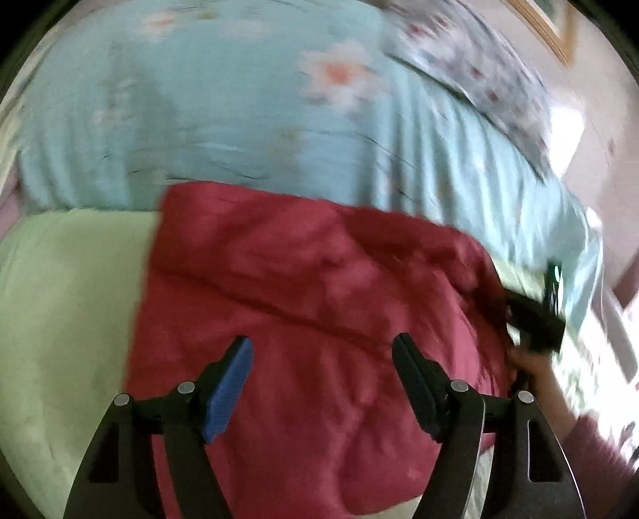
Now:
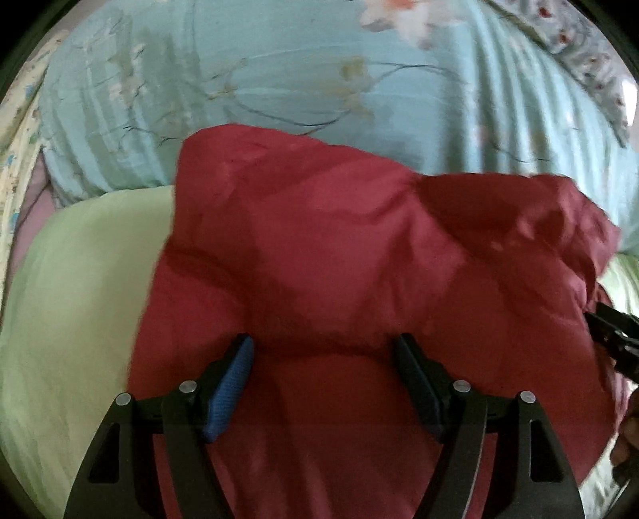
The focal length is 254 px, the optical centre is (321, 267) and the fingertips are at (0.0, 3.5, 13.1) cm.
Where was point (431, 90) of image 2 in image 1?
[351, 153]
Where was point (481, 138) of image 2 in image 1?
[389, 188]
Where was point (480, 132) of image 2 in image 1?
[388, 184]
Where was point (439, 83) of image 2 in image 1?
[358, 147]
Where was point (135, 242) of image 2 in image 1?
[111, 259]
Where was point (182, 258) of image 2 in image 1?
[169, 277]
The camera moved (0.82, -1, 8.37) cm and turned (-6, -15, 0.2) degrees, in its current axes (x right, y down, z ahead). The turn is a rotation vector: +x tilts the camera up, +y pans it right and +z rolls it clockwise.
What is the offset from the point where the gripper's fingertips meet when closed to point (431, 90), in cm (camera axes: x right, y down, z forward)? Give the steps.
Same point in image 1: (351, 153)
Lens distortion: too large to triangulate
Depth by eye ~ 17.3 cm
Right of the camera ~ 10.0 cm
Down from the camera ~ -16.1 cm
From the fingertips = (right, down, depth) - fingertips = (10.0, -16.1, 17.3) - (0.0, 3.5, 13.1) = (10.0, -19.6, 4.2) cm
If I closed now, would that point be between the fingertips? no
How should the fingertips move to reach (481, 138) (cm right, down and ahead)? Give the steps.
Same point in image 1: (389, 188)
Lens distortion: too large to triangulate
Depth by eye ~ 18.8 cm
Right of the camera ~ 15.8 cm
Down from the camera ~ -12.7 cm
From the fingertips = (right, down, depth) - fingertips = (15.8, -12.7, 18.8) - (0.0, 3.5, 13.1) = (15.8, -16.2, 5.7) cm
If I closed now, would that point be between the fingertips? no
